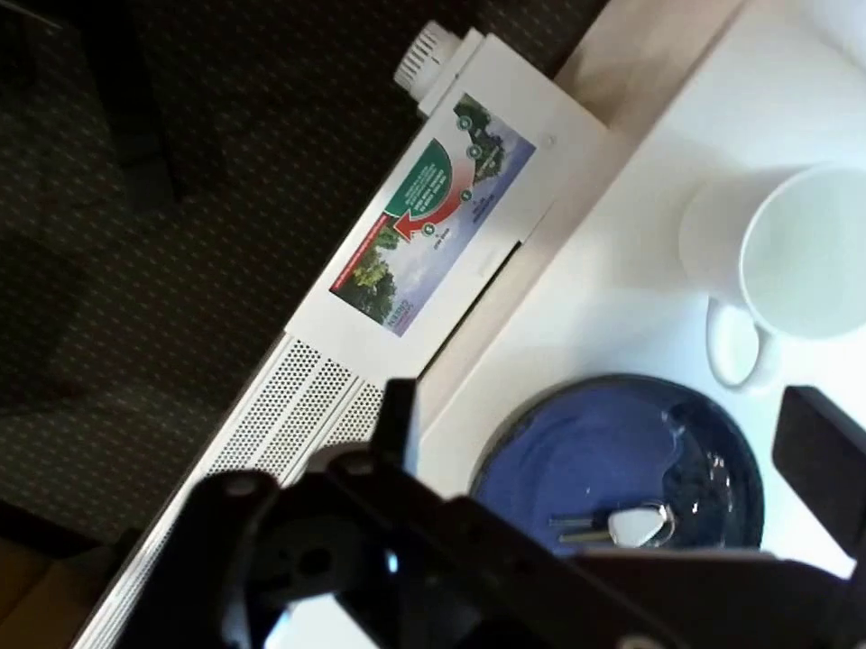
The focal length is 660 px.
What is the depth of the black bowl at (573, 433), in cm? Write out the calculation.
Real size ≈ 16.3 cm
Opposite edges: (478, 467), (753, 458)
Size in the image = √((753 − 478)² + (467 − 458)²) = 275 px
Distance = focal length × real size ÷ size in the image = 660 × 16.3 ÷ 275 = 39.1 cm
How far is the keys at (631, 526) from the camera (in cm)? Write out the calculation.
Real size ≈ 7.5 cm
Opposite edges: (560, 534), (672, 522)
Size in the image = √((672 − 560)² + (534 − 522)²) = 113 px
Distance = focal length × real size ÷ size in the image = 660 × 7.5 ÷ 113 = 43.8 cm
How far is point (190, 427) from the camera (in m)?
1.225
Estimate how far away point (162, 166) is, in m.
1.071
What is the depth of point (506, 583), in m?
0.081
